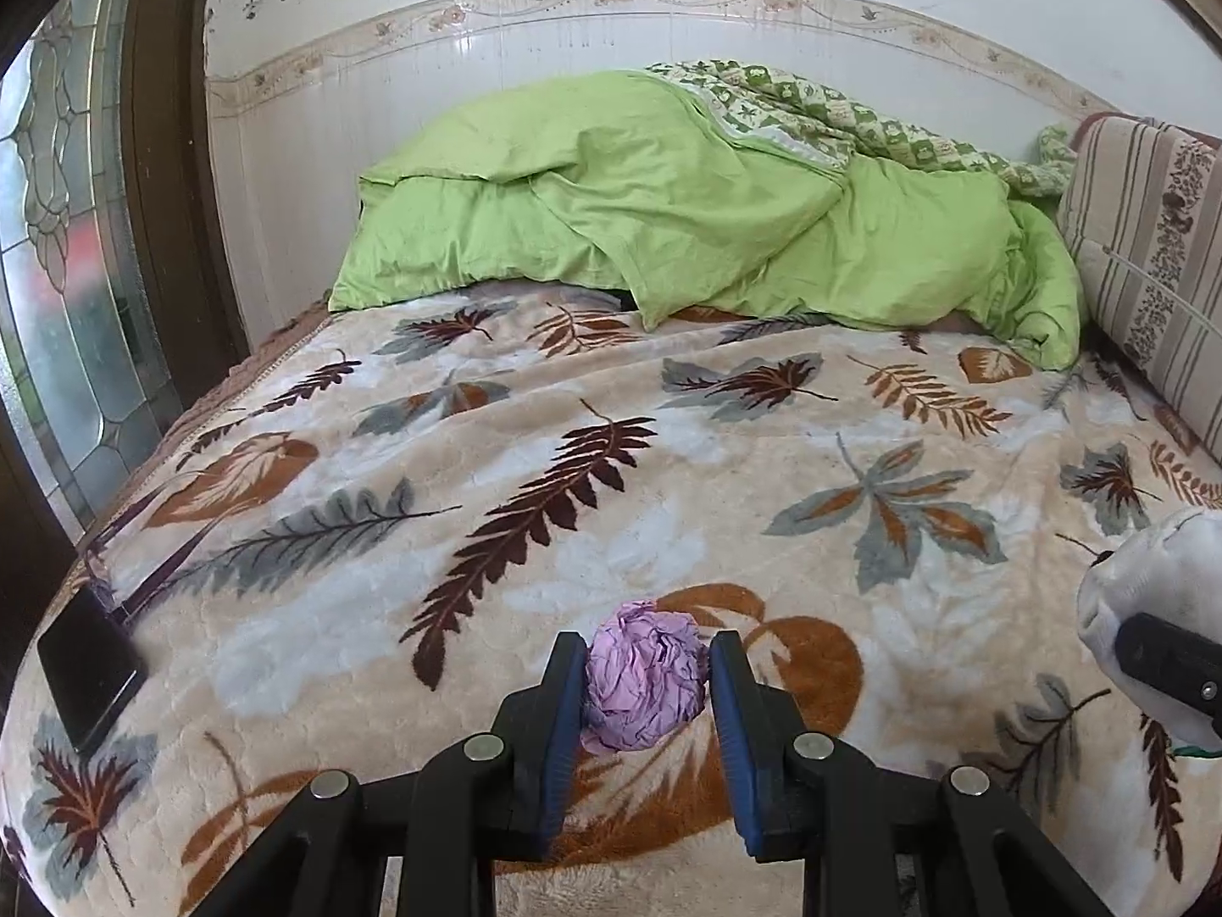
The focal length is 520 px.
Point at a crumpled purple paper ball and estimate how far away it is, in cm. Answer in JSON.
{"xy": [644, 678], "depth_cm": 10.5}
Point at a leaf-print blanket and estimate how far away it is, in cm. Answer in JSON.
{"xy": [737, 473], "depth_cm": 32.6}
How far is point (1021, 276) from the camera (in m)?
0.574
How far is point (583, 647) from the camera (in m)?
0.116
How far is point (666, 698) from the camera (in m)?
0.104
